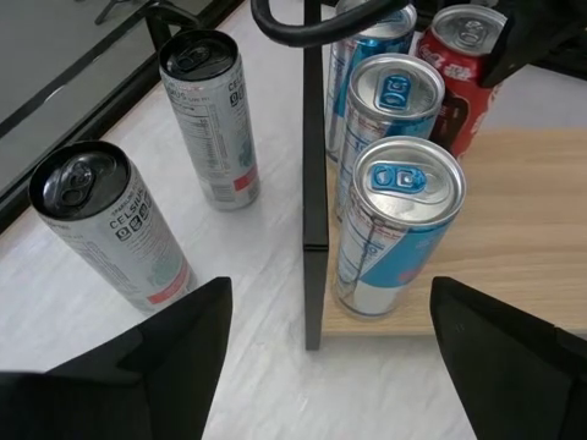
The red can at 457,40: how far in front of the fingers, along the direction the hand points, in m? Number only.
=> 0.178
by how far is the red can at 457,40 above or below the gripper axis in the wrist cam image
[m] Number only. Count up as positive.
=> +0.079
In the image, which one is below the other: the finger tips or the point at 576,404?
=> the point at 576,404
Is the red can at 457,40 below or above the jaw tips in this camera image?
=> above
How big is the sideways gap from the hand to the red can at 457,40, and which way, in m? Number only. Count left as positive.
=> -0.095
